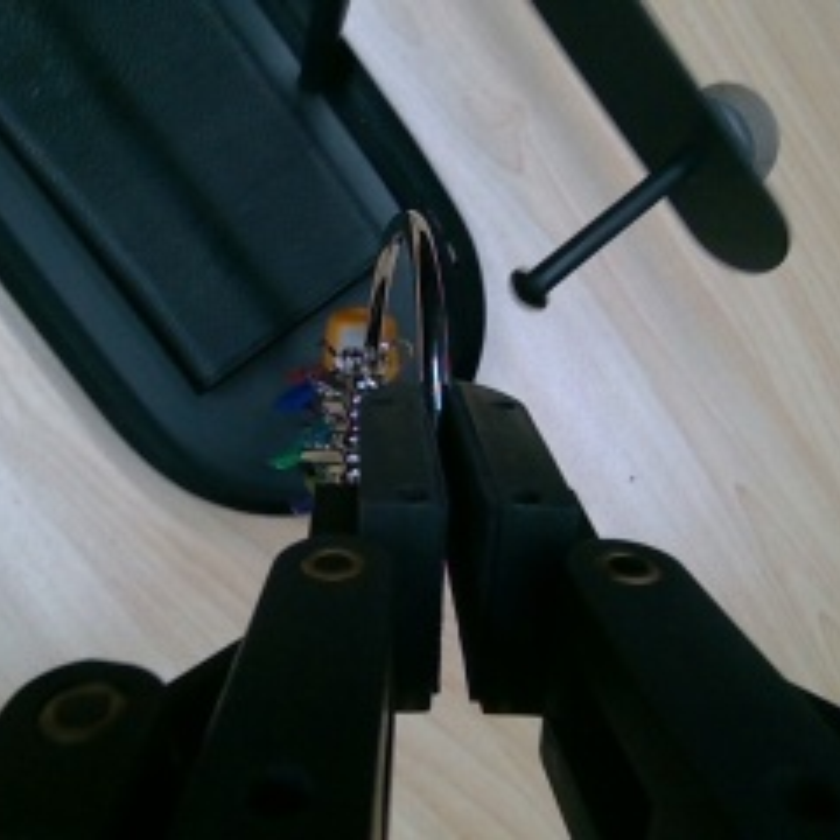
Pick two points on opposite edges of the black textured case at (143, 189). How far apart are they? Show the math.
Physical size ≈ 15.6 cm
Edges: (11, 289), (339, 43)
Size in pixels = √((339 − 11)² + (289 − 43)²) = 410 px
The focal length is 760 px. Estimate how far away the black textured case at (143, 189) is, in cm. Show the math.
Depth = focal length × physical size ÷ size in pixels = 760 × 15.6 ÷ 410 = 28.9 cm
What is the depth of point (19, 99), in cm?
29.3
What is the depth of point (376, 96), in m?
0.297
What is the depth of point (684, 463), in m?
0.342
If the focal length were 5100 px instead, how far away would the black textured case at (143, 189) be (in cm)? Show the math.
Depth = focal length × physical size ÷ size in pixels = 5100 × 15.6 ÷ 410 = 194.0 cm
